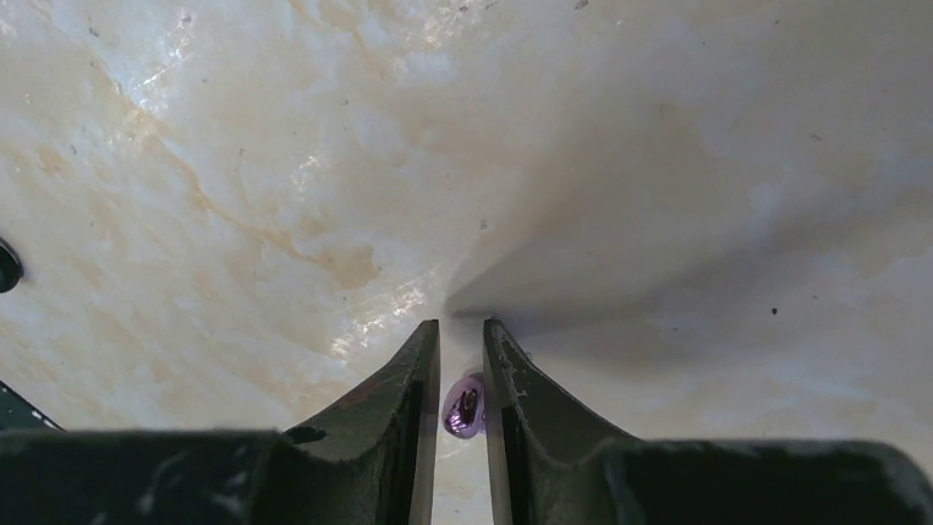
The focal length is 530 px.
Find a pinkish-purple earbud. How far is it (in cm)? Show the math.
Position in the image: (466, 395)
Edge pixels: (464, 378), (464, 438)
Apparent size = 438 - 378 = 60 px
Real size ≈ 1.9 cm
Distance from the camera = focal length * real size / apparent size = 530 * 1.9 / 60 = 16.8 cm
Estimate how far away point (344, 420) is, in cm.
7.8
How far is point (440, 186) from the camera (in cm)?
13.0
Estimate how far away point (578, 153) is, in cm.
11.4
